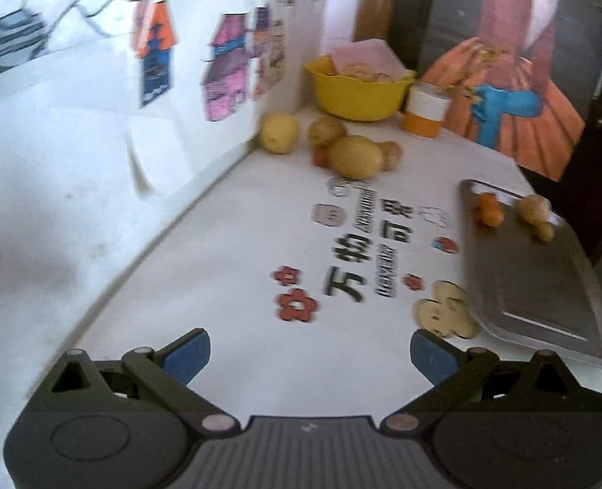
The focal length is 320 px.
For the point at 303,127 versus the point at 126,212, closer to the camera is the point at 126,212.
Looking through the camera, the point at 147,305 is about 0.205 m away.
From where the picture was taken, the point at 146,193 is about 0.229 m away.
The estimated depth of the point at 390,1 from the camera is 0.507 m.
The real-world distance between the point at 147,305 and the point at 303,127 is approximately 0.408 m.
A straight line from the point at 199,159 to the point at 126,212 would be 0.092 m long.
